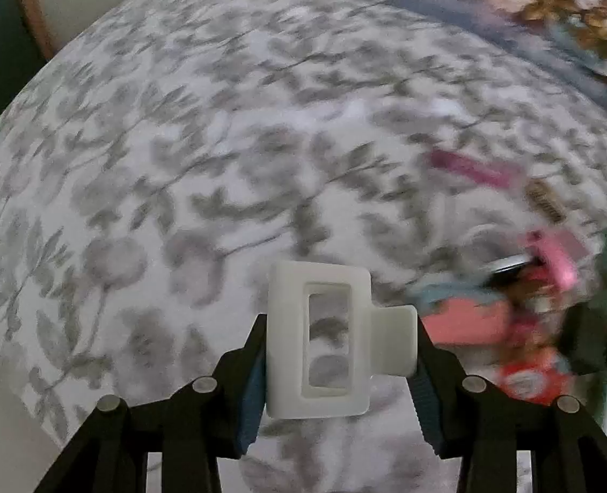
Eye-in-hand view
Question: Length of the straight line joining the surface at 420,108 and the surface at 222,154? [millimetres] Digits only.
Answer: 201

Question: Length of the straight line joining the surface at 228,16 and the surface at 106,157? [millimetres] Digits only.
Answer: 273

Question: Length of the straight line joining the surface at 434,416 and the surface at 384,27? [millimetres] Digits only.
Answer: 460

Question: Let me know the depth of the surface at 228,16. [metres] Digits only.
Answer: 0.382

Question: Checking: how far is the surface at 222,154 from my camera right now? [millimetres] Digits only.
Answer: 278

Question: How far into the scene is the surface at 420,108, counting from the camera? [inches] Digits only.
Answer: 11.9

